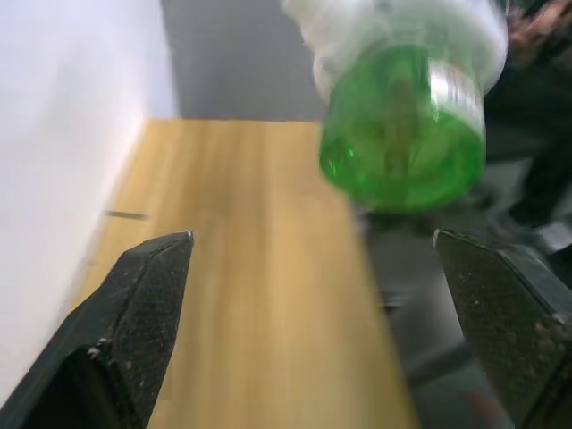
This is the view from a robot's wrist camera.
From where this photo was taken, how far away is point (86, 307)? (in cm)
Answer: around 6.4 cm
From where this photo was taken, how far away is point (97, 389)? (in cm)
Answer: around 5.7 cm
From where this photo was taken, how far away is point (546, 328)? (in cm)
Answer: around 6.1 cm
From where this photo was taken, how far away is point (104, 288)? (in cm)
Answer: around 6.7 cm
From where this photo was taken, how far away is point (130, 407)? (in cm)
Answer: around 6.2 cm
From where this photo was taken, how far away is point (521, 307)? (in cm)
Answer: around 6.5 cm
